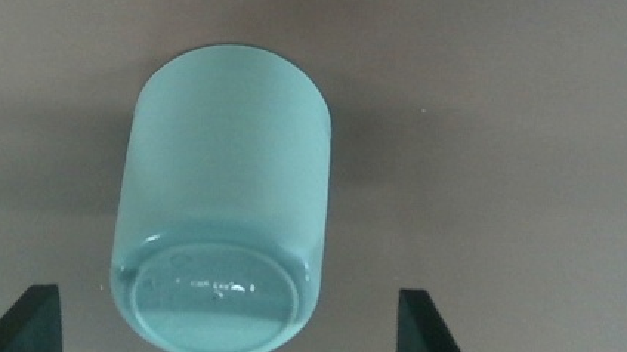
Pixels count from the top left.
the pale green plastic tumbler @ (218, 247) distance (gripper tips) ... 1.3 in
